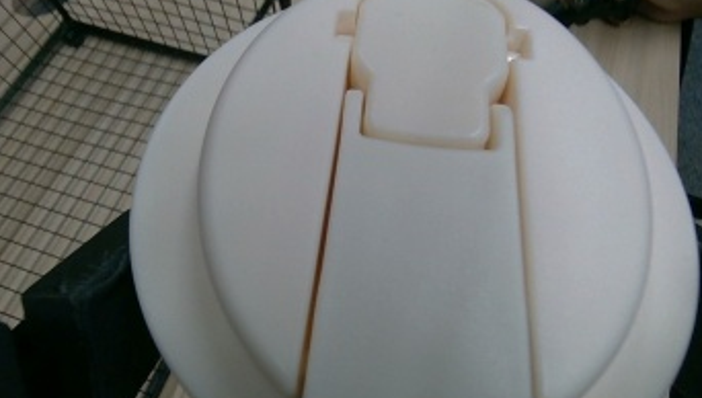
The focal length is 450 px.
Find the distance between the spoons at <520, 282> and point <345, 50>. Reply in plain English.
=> I can't tell, because I don't see any spoons.
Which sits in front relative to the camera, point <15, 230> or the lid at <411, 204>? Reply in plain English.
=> Between point <15, 230> and the lid at <411, 204>, the one closer to the camera is the lid at <411, 204>.
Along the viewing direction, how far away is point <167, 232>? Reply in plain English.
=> Point <167, 232> lies at roughly 2.5 inches from the camera.
